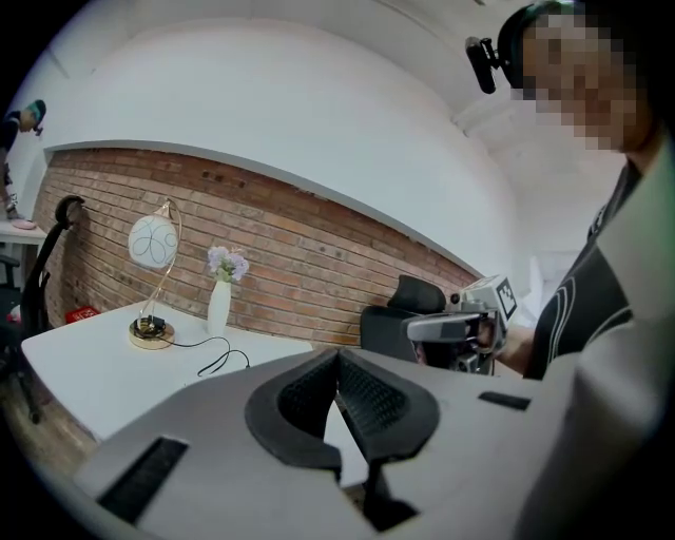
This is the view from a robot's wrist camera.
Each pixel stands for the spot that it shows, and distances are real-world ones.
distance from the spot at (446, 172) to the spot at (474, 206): 15.4 inches
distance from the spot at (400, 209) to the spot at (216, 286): 33.5 inches
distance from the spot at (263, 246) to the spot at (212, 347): 17.6 inches
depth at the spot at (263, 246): 26.0 inches
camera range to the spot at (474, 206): 38.7 inches
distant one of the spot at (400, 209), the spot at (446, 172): the spot at (446, 172)
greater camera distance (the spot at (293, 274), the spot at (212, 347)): the spot at (293, 274)
